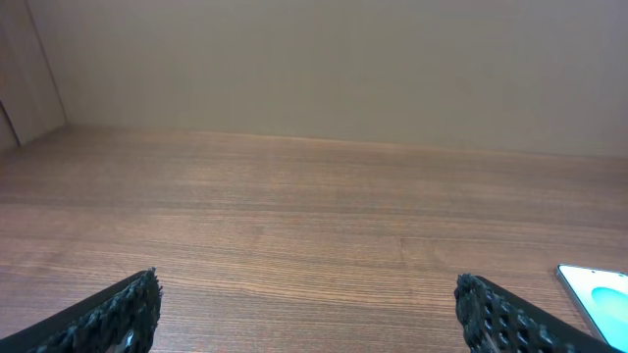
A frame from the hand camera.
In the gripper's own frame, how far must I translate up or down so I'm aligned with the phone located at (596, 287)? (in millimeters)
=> 167 down
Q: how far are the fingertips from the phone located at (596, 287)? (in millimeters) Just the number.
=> 368
